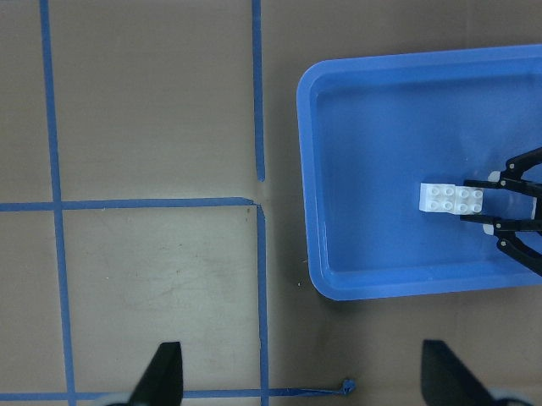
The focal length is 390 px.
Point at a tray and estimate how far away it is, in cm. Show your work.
Location: (373, 127)
Opposite edges: (417, 53), (435, 292)
Apparent span = sqrt((435 - 417)**2 + (292 - 53)**2) = 240 px
True span ~ 26.5 cm
Depth = focal length * true span / apparent span = 390 * 26.5 / 240 = 43.1 cm
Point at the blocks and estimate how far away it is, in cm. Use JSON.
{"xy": [451, 197], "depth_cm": 44.3}
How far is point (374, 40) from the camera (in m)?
0.448
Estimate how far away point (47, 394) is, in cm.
49.2
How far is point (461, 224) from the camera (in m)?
0.467
